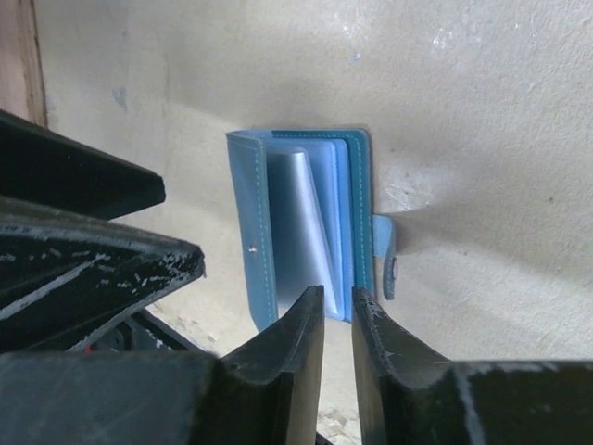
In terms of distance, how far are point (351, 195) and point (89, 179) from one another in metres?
0.110

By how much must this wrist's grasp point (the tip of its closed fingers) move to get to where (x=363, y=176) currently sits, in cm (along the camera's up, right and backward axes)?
(5.0, 1.7, -3.8)

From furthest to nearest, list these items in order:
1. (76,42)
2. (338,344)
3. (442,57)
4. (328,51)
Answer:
(76,42), (338,344), (328,51), (442,57)

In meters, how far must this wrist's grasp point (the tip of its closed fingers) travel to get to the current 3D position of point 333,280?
0.055

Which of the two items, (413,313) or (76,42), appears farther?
(76,42)

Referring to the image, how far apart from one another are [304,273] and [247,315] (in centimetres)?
9.4

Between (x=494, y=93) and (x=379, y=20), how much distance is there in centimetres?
5.7

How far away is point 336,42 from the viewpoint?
18.0cm

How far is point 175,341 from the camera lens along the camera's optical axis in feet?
1.163

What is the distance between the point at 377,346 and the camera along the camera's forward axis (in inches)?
3.35

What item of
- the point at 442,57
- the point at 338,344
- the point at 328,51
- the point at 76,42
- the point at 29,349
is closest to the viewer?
the point at 29,349

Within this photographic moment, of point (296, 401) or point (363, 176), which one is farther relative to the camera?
point (363, 176)

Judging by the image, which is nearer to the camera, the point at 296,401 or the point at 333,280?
the point at 296,401

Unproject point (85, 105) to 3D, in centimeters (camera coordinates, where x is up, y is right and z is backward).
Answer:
(8.9, -16.0, -32.6)

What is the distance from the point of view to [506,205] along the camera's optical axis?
0.154 meters

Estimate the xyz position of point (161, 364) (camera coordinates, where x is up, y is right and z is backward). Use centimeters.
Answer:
(-1.2, -1.1, -3.4)

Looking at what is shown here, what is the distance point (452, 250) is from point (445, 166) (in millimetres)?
38

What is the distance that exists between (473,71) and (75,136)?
1.048 feet

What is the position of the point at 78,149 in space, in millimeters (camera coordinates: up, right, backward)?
(28, -83, -164)

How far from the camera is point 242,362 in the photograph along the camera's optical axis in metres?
0.077

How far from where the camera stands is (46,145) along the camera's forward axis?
15.8 cm

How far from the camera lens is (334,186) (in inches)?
7.36

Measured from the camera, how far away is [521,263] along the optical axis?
0.515 feet

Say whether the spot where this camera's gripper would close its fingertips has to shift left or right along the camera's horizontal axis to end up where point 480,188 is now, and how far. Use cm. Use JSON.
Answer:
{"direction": "right", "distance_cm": 6.1}

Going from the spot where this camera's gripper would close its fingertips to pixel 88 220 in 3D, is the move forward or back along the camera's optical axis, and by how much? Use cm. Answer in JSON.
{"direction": "back", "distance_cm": 2.7}

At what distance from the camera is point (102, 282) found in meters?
0.127

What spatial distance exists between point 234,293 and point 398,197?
0.480ft
